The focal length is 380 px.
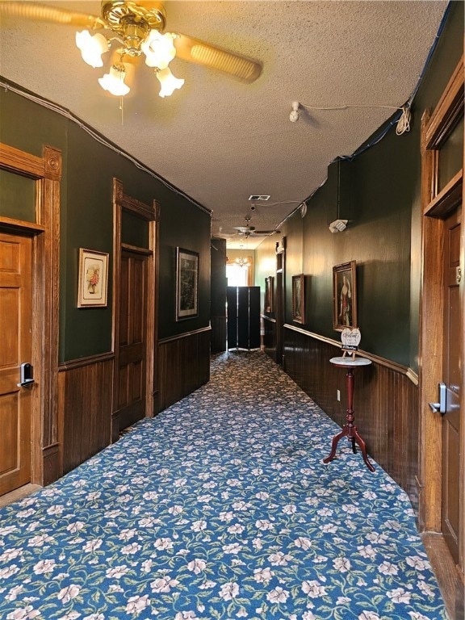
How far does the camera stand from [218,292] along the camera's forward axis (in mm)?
11195

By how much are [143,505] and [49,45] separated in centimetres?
323

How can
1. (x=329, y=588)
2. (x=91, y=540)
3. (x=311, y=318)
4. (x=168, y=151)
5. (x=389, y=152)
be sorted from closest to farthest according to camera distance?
(x=329, y=588) → (x=91, y=540) → (x=389, y=152) → (x=168, y=151) → (x=311, y=318)

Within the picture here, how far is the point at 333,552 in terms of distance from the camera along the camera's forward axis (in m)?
2.29

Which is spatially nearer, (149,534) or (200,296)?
(149,534)

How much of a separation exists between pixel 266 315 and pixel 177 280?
221 inches

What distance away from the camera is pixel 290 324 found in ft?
25.5

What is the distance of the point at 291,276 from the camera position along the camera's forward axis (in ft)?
24.4

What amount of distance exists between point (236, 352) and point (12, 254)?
871 centimetres

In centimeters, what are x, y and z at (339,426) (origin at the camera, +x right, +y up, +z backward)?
(130, -141, -458)

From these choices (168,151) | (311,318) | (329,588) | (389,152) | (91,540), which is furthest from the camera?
(311,318)

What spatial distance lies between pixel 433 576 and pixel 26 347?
3.18 m

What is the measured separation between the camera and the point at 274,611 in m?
1.85

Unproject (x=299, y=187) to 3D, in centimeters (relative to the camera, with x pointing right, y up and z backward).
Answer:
(99, 182, -562)

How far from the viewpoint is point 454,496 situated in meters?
2.16

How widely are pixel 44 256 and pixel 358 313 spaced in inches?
123

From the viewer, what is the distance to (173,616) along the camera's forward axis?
1816 mm

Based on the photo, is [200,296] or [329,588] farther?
[200,296]

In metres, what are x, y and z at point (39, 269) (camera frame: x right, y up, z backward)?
(-1.59, 0.34, -3.11)

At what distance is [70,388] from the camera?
3357 millimetres

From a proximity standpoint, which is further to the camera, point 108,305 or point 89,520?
point 108,305

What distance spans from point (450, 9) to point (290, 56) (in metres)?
0.93

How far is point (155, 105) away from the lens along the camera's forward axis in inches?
125
